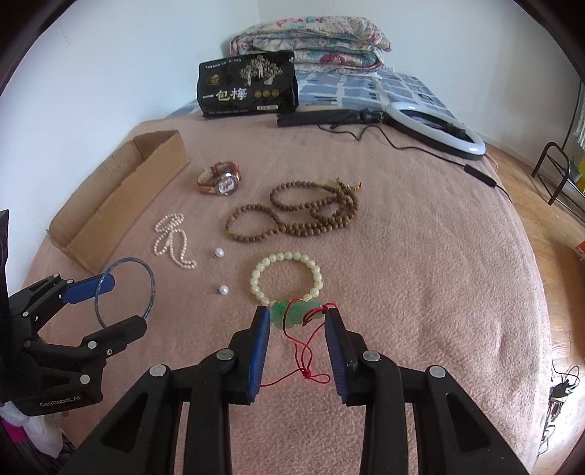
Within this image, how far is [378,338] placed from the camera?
0.166m

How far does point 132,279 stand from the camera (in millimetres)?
212

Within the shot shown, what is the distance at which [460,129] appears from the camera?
14.24 inches

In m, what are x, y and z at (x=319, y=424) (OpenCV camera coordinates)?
(0.019, 0.127, 0.131)

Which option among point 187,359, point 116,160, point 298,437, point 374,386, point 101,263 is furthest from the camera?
point 116,160

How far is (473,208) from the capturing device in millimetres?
242

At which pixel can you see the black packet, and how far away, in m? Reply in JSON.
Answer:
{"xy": [248, 85], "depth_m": 0.391}

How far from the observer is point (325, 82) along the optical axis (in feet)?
2.203

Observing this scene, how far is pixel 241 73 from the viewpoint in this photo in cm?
37.4

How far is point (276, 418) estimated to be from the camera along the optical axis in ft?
0.445

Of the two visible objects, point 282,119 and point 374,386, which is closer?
point 374,386

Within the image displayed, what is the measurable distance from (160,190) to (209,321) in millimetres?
239

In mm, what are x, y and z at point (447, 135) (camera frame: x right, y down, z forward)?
(288, -224, 307)

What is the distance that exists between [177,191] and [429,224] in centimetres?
34.5

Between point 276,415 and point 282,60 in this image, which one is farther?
point 282,60

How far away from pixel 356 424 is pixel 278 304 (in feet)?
0.366

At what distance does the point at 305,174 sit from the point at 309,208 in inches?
2.98

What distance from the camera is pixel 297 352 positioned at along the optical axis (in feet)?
0.544
